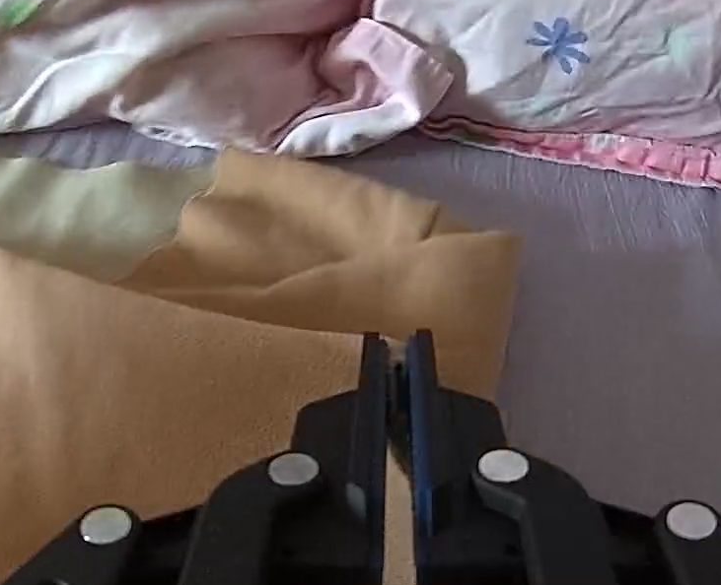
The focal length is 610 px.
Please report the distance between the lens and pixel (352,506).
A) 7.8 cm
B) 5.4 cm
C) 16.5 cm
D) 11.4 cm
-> A)
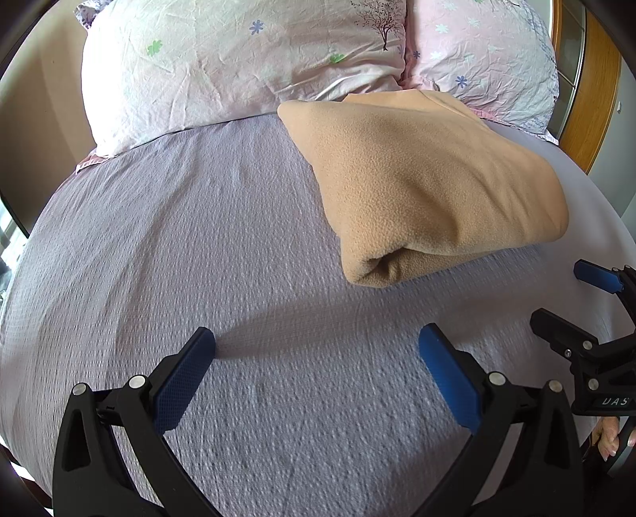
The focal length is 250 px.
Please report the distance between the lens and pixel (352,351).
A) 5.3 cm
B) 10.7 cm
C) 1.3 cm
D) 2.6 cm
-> B)
